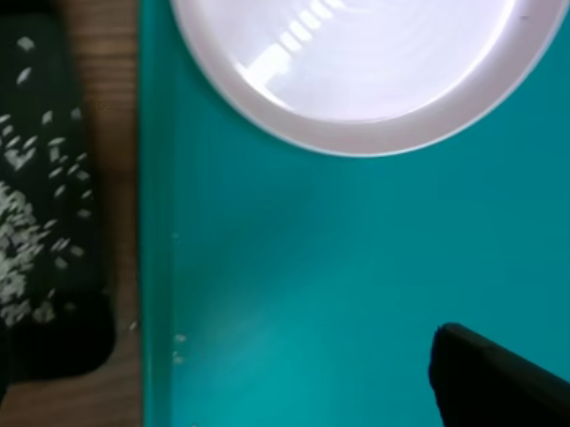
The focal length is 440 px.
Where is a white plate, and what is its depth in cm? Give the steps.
Location: (364, 41)
Endpoints: (189, 47), (546, 47)
Apparent size = 546 - 189 = 357 px
Physical size ≈ 17.0 cm
Depth = focal length · physical size / apparent size = 440 · 17.0 / 357 = 21.0 cm
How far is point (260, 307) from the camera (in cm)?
25.3
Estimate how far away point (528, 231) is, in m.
0.249
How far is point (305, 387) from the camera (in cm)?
26.6
